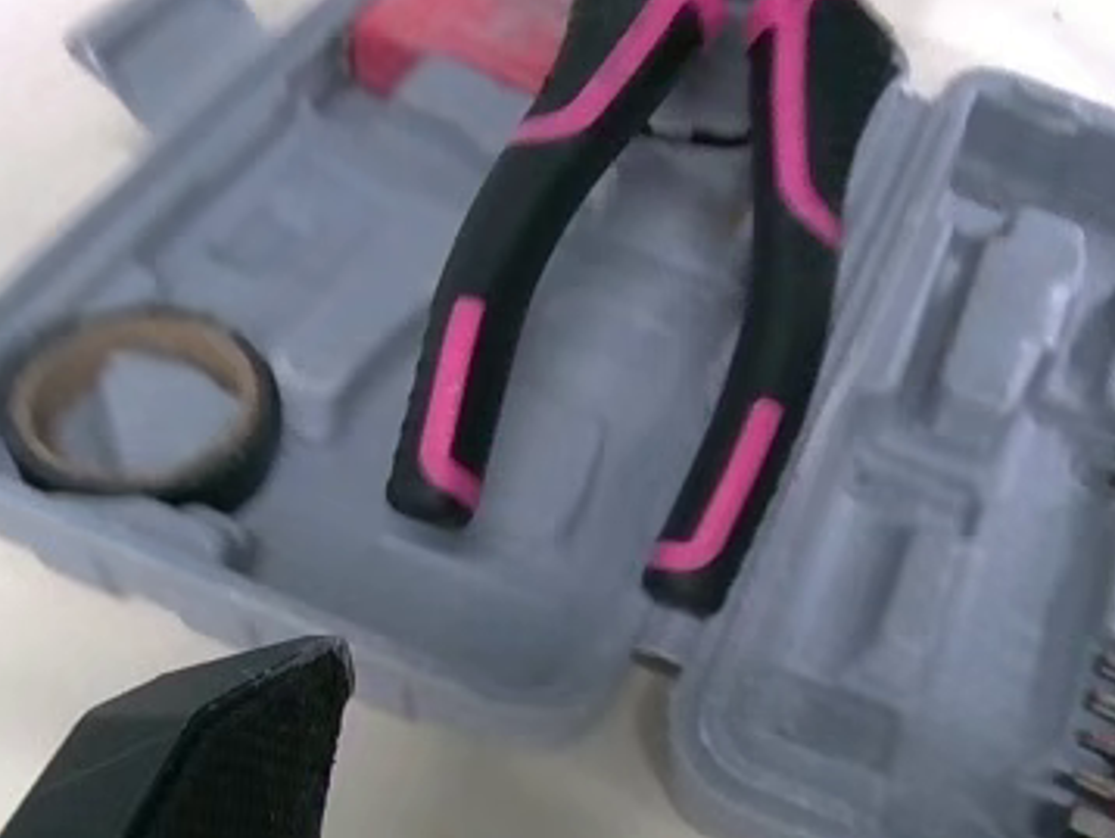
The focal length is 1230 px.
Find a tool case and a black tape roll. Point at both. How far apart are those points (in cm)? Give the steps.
Tool case: at (879, 702), depth ≈ 18.9 cm
Black tape roll: at (76, 350), depth ≈ 20.1 cm
Difference in the image plane ≈ 14.2 cm
Depth difference = 20.1 − 18.9 = 1.2 cm
Total distance = √(difference in the image plane² + depth difference²) = √(14.2² + 1.2²) = 14.3 cm
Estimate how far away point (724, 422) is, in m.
0.169
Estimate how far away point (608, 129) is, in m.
0.179
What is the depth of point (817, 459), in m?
0.205
